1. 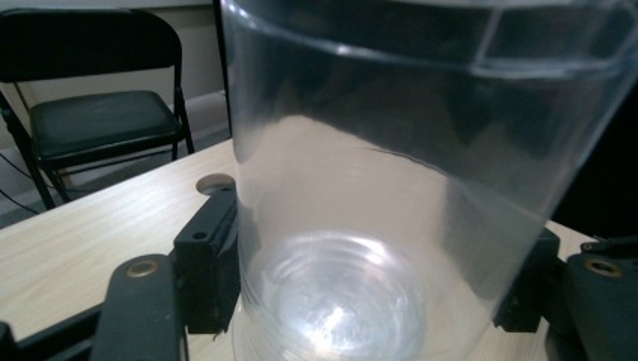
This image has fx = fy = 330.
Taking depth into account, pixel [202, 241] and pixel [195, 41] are one thousand seven hundred seventy-nine millimetres apart.
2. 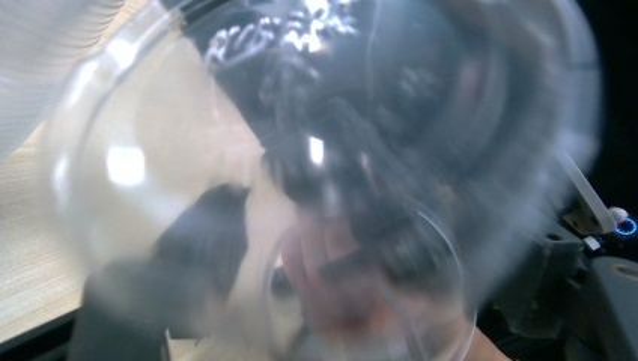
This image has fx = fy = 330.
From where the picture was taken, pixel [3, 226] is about one hundred seventy millimetres away.
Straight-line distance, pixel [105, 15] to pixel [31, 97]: forty-three millimetres.
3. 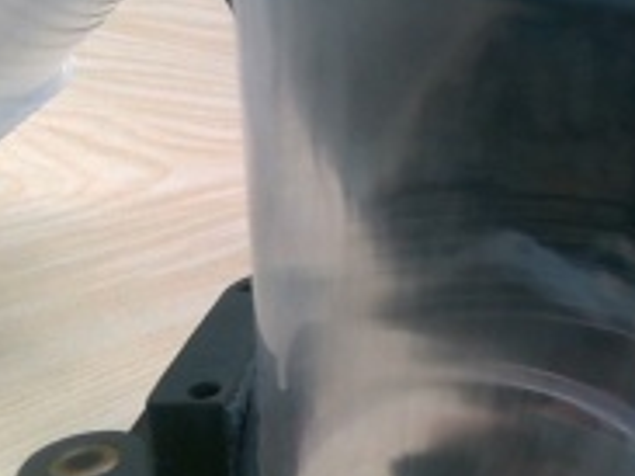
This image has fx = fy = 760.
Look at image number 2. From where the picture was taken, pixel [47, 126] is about two hundred twenty millimetres away.
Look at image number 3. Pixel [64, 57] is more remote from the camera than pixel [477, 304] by one hundred seven millimetres.
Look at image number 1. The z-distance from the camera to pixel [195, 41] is one thousand five hundred ninety-eight millimetres.
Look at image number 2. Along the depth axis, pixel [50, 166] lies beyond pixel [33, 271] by thirty-six millimetres.
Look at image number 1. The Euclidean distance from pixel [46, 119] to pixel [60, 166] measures two hundred twenty-eight millimetres.
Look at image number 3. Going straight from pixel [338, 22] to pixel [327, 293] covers twenty-four millimetres.
